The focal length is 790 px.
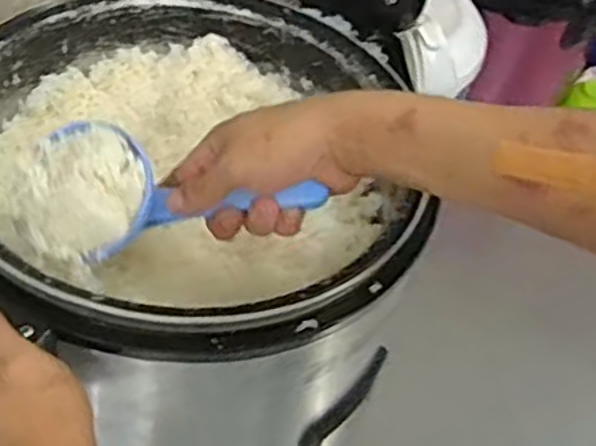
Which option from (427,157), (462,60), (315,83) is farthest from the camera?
(462,60)

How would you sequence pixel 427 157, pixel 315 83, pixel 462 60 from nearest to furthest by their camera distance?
pixel 427 157 < pixel 315 83 < pixel 462 60

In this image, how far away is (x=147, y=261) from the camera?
23.96 inches

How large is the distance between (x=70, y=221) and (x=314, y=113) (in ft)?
0.540

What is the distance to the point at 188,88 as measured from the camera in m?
0.677

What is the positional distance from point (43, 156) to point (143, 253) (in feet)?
0.434

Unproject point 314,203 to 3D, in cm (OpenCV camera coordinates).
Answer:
(0.8, -1.4, 51.1)

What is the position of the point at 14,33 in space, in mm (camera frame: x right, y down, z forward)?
(-229, -153, 602)

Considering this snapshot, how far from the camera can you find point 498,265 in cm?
88.6

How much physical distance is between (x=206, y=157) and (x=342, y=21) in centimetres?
22.5

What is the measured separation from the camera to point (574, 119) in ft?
1.418

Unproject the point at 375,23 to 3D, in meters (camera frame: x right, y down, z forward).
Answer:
(0.062, -0.171, 0.678)

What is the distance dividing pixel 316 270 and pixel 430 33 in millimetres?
315

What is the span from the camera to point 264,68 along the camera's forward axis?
702mm

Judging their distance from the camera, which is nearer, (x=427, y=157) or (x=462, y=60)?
(x=427, y=157)

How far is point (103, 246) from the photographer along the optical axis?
484mm

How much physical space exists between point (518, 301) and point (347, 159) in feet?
1.516

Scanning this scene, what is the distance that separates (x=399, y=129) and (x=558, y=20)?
0.540 metres

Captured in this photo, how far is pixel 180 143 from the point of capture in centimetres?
65.5

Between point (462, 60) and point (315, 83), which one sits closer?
point (315, 83)

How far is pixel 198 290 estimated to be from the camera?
602 millimetres

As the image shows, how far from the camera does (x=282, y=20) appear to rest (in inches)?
26.39
